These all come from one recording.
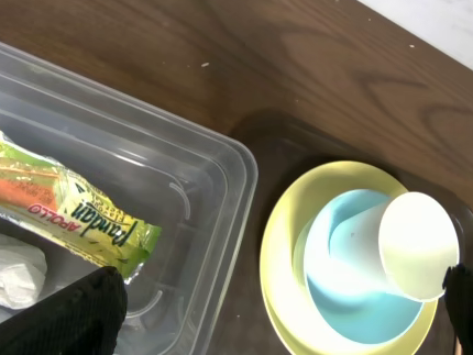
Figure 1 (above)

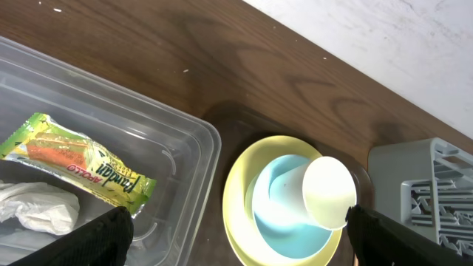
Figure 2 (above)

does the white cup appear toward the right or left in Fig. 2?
Right

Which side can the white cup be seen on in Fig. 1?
Right

